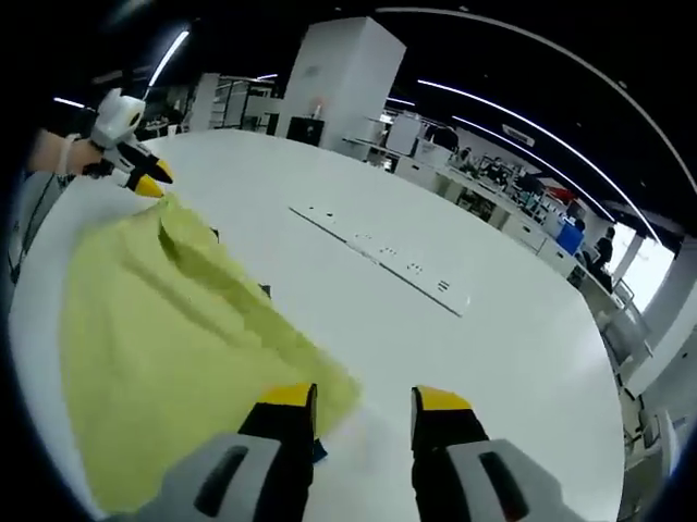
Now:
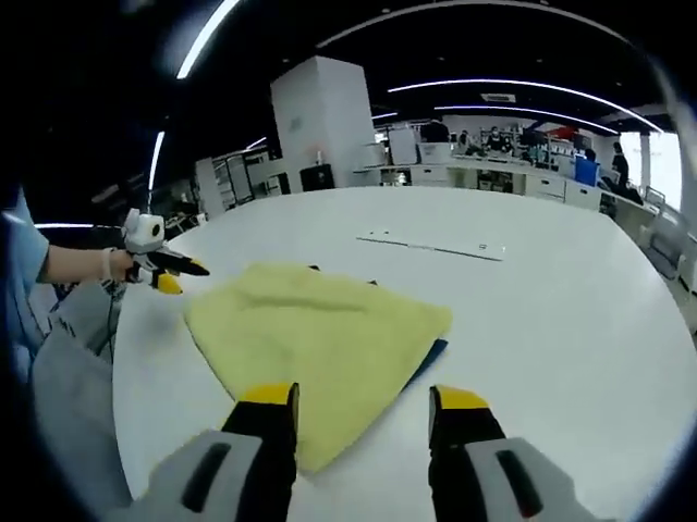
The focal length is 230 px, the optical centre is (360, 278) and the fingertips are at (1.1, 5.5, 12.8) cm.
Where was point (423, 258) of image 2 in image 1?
[355, 271]
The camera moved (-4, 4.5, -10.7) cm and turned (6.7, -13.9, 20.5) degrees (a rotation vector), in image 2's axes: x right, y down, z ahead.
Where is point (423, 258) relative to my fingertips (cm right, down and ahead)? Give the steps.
Match in image 1: (355, 271)
Lens distortion: small
Corrected for the turn = (355, 271) rotated by (-6.7, 13.9, -20.5) degrees = (413, 290)
Disparity in y = 290 - 258 = 32 px
Pixels from centre = 290 - 278 = 12 px
Depth = (focal length * move down - pixels from centre * move ahead) / disparity = (230 * 4.5 - 12 * (-10.7)) / 32 = (1035 - (-128.4)) / 32 = 1163.4 / 32 = 36.4 cm
Right of the camera: about 10.1 cm
Down from the camera: about -3.3 cm
Offset = (right, down, depth) - fingertips = (10.1, -3.3, 36.4) - (1.1, 5.5, 12.8) = (9.0, -8.8, 23.6) cm
Between the fingers? no
